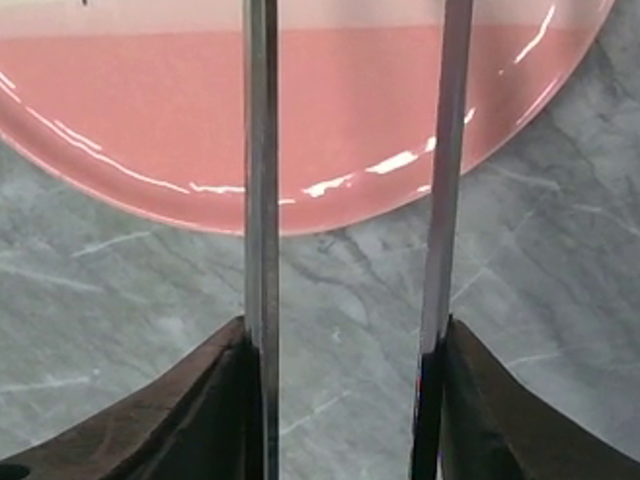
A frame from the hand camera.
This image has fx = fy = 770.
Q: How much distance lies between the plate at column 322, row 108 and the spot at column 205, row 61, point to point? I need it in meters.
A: 0.035 meters
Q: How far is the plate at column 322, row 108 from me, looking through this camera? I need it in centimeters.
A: 21.5 centimeters
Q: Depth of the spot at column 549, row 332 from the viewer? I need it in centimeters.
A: 24.1 centimeters
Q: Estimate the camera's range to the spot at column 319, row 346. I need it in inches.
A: 10.3 inches
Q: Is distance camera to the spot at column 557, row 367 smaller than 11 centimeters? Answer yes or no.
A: no
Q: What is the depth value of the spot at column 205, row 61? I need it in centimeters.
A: 21.7 centimeters
